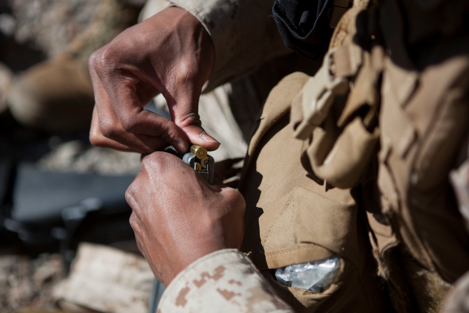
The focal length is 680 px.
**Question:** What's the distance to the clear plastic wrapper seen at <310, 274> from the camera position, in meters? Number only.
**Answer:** 0.565

